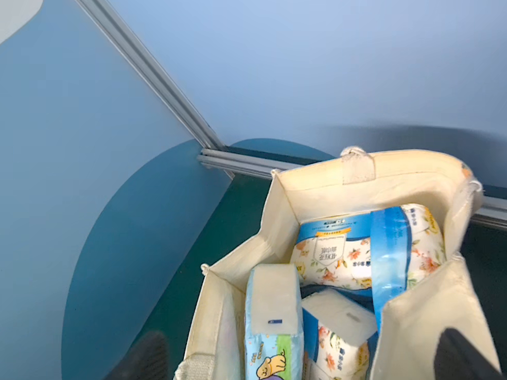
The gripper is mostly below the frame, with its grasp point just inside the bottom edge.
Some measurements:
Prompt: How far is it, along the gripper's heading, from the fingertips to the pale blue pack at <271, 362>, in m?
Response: 0.161 meters

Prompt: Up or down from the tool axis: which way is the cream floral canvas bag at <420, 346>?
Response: down

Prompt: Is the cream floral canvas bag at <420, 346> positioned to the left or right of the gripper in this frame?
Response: right

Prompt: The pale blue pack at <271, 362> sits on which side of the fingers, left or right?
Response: left

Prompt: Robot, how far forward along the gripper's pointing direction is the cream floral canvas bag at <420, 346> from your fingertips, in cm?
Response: 12.6 centimeters

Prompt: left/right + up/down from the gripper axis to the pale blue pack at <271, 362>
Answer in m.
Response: 0.024 meters to the left, 0.236 meters down

